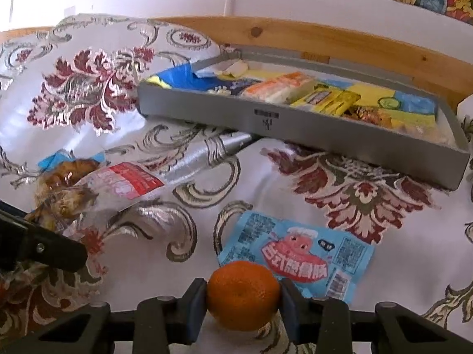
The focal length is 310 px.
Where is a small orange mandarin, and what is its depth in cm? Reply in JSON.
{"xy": [243, 296], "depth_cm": 12.2}
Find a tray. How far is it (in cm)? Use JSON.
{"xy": [301, 126], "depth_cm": 25.6}
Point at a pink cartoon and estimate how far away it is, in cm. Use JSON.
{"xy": [298, 253], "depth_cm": 18.7}
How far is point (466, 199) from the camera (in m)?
0.202
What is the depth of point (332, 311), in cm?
8.7
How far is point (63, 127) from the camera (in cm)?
29.4
